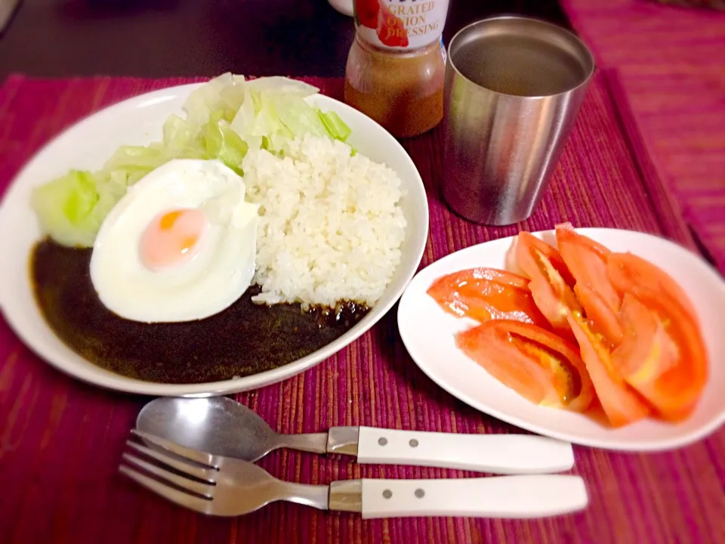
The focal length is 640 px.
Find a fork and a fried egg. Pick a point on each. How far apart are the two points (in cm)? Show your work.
Fork: pixel (360, 497), depth ~ 24.1 cm
Fried egg: pixel (177, 245), depth ~ 31.9 cm
Gap across the image ~ 13.5 cm
Depth gap = 31.9 - 24.1 = 7.8 cm
Total distance = sqrt(gap across the image**2 + depth gap**2) = sqrt(13.5**2 + 7.8**2) = 15.6 cm
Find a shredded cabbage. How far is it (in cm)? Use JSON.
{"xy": [189, 137], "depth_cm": 35.9}
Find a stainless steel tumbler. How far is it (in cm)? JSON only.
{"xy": [509, 113], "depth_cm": 28.3}
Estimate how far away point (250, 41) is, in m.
0.468
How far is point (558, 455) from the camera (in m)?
0.252
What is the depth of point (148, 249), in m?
0.318
